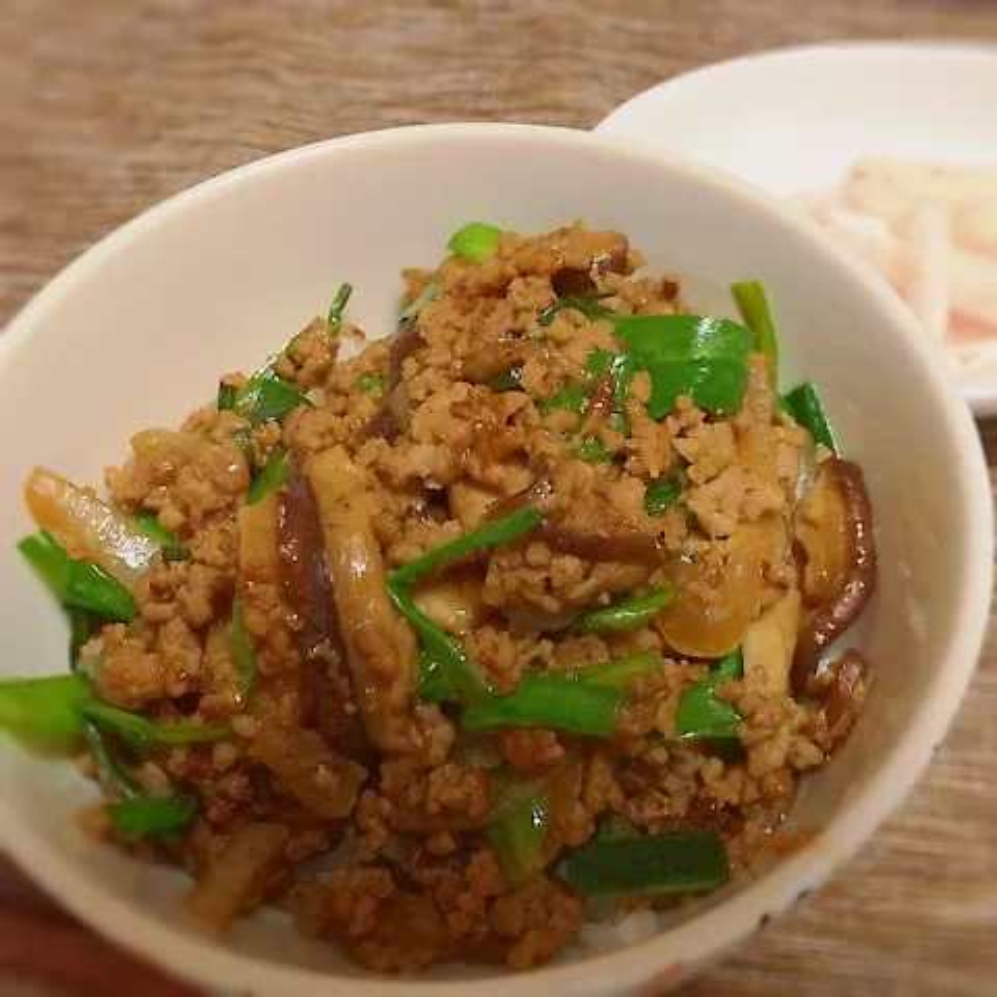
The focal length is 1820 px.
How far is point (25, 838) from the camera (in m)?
0.24
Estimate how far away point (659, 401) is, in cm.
27.5
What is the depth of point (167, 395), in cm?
29.5
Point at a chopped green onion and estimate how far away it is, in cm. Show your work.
Position in the image: (649, 865)
Endpoints: (566, 871), (725, 858)
Span in pixels = √((725 − 566)² + (871 − 858)²) = 160 px
True span ≈ 2.2 cm
Depth = focal length × true span ÷ span in pixels = 1820 × 2.2 ÷ 160 = 25.0 cm
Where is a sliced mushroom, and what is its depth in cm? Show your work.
Position in the image: (366, 603)
Endpoints: (329, 451), (401, 750)
Span in pixels = √((401 − 329)² + (750 − 451)²) = 308 px
True span ≈ 4.3 cm
Depth = focal length × true span ÷ span in pixels = 1820 × 4.3 ÷ 308 = 25.4 cm
